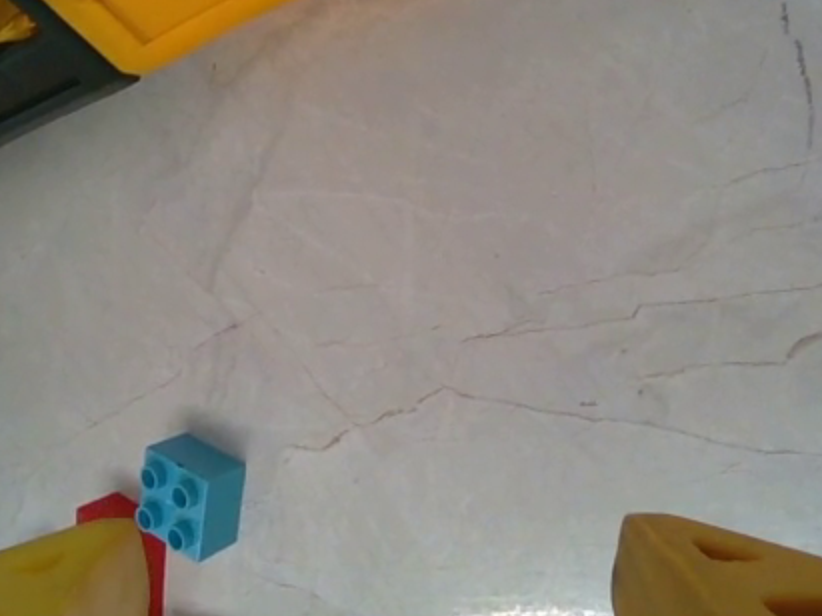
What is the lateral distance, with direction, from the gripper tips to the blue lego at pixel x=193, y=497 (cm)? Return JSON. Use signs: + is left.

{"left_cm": 6.0}

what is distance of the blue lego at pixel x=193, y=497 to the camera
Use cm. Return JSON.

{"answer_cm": 26.3}

